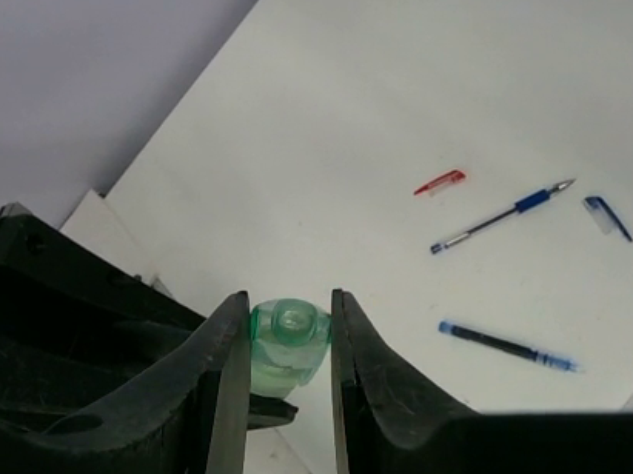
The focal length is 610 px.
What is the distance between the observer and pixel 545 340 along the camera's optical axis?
19.67 inches

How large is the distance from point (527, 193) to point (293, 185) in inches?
9.51

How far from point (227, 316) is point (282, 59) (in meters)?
0.62

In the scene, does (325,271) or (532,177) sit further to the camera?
(325,271)

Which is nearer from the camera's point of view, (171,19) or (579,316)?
(579,316)

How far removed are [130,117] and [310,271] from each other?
0.34 m

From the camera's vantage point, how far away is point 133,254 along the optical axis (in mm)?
729

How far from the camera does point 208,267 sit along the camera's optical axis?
0.68m

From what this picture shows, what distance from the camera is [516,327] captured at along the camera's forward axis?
51.3cm

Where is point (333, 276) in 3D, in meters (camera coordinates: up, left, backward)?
(-0.039, -0.017, -0.604)

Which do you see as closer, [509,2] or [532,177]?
[532,177]

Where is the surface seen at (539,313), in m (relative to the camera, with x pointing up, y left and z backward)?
(-0.063, -0.186, -0.507)

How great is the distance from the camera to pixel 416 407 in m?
0.08

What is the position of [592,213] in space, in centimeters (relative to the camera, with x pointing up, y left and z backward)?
(2.0, -23.1, -50.8)

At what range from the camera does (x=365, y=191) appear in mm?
612

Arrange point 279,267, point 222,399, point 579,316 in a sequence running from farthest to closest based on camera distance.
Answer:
point 279,267
point 579,316
point 222,399

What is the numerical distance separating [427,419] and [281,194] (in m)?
0.59

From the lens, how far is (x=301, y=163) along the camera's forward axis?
656mm

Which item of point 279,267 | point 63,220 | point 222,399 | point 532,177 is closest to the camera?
point 222,399

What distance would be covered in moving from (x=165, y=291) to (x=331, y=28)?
351 millimetres

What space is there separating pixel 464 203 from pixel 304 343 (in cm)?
43.4

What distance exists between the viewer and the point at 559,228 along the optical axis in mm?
517

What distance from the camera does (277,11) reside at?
0.73 m
